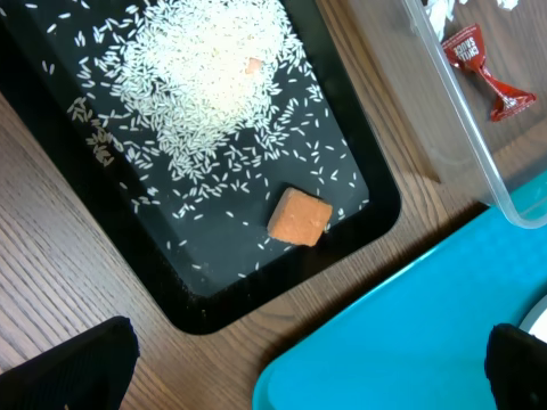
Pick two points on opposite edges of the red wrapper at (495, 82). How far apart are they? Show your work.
True size: about 8.0 cm
Opposite edges: (459, 32), (517, 112)
Apparent size = sqrt((517 - 459)^2 + (112 - 32)^2) = 99 px
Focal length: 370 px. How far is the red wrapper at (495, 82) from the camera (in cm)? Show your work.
Depth = focal length * true size / apparent size = 370 * 8.0 / 99 = 29.9 cm
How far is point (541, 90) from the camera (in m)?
0.32
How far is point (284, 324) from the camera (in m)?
0.32
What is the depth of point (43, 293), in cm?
27.0
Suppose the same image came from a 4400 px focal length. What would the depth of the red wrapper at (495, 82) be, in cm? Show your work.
Depth = focal length * true size / apparent size = 4400 * 8.0 / 99 = 355.6 cm
